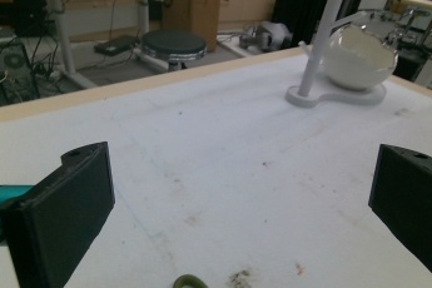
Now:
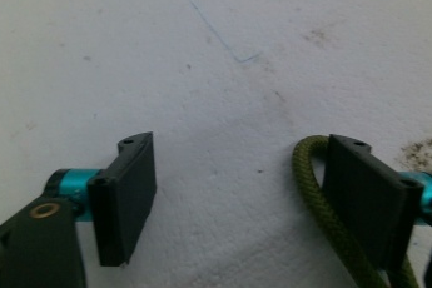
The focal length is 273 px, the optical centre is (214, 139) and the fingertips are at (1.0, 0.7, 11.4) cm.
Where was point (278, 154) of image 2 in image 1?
[166, 287]
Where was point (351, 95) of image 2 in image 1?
[206, 250]
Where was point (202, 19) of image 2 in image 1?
[132, 214]
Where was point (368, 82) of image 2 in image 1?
[215, 242]
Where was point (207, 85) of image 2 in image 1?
[133, 252]
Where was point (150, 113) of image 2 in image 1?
[101, 271]
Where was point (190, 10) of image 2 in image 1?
[126, 209]
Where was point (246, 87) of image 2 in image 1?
[153, 251]
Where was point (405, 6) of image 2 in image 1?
[234, 200]
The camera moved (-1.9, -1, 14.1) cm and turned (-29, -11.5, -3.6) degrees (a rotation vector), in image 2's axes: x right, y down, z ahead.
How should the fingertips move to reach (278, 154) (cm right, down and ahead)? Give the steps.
In image 1: (166, 287)
Lens distortion: small
Corrected for the turn = (166, 287) rotated by (29, 11.5, 3.6) degrees = (221, 134)
Parallax in x = 221 - 278 = -57 px
Pixels from centre = 221 - 214 = 7 px
Depth = (focal length × move right - pixels from centre × move ahead) / parallax = (273 × (-1.9) - 7 × 14.1) / (-57) = (-518.7 - 98.7) / (-57) = -617.4 / (-57) = 10.8 cm
Right of the camera = (x - centre x) × depth / focal length = (278 - 214) × 10.8 / 273 = 2.5 cm
Down from the camera = (y - centre y) × depth / focal length = (154 - 139) × 10.8 / 273 = 0.6 cm
From the fingertips = (right, down, depth) - fingertips = (2.5, 0.6, 10.8) - (1.0, 0.7, 11.4) = (1.5, -0.1, -0.6) cm
Between the fingers? yes
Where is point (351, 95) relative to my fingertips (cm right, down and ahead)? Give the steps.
In image 1: (206, 250)
Lens distortion: small
Corrected for the turn = (206, 250) rotated by (29, 11.5, 3.6) degrees = (259, 107)
Parallax in x = 259 - 351 = -92 px
Pixels from centre = 259 - 214 = 45 px
Depth = (focal length × move right - pixels from centre × move ahead) / parallax = (273 × (-1.9) - 45 × 14.1) / (-92) = (-518.7 - 634.5) / (-92) = -1153.2 / (-92) = 12.5 cm
Right of the camera = (x - centre x) × depth / focal length = (351 - 214) × 12.5 / 273 = 6.3 cm
Down from the camera = (y - centre y) × depth / focal length = (95 - 139) × 12.5 / 273 = -2.0 cm
From the fingertips = (right, down, depth) - fingertips = (6.3, -2.0, 12.5) - (1.0, 0.7, 11.4) = (5.3, -2.7, 1.1) cm
Between the fingers? no
